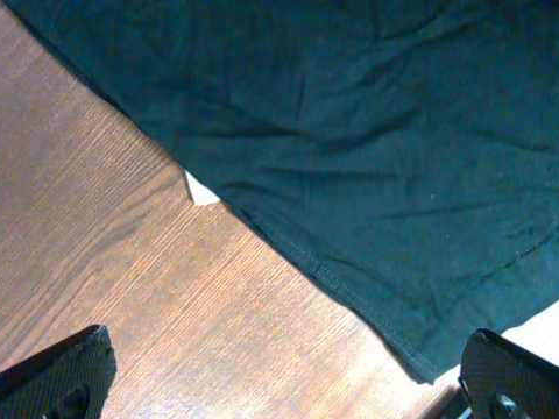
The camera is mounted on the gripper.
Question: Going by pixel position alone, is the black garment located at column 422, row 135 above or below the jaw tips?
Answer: above

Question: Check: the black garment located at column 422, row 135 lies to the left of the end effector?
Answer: no

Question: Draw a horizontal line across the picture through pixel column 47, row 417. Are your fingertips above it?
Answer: yes

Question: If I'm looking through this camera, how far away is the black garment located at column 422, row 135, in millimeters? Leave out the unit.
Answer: 307

